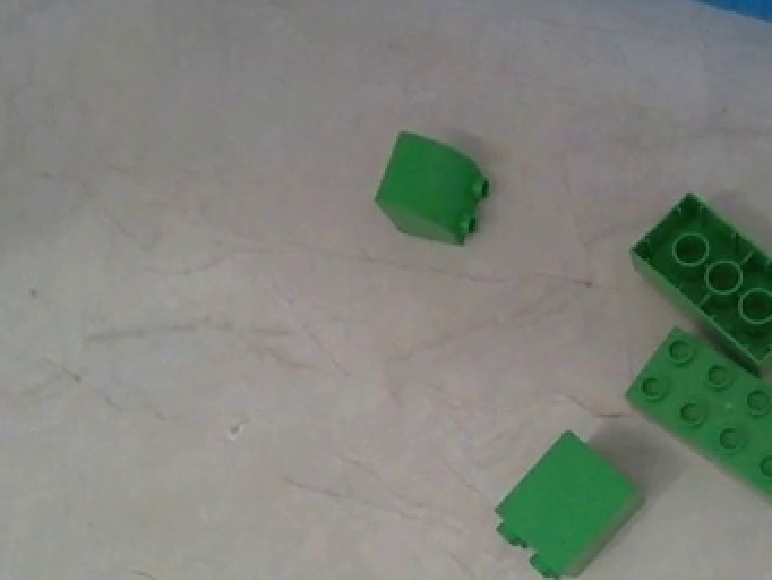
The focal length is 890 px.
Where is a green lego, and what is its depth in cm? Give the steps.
Location: (573, 501)
Opposite edges: (530, 548), (608, 462)
Apparent span = √((608 - 530)² + (548 - 462)²) = 116 px
Actual span ≈ 3.9 cm
Distance = focal length × actual span / apparent span = 890 × 3.9 / 116 = 29.9 cm
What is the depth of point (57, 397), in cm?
40.5
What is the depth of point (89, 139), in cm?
43.9
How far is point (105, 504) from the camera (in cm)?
38.4
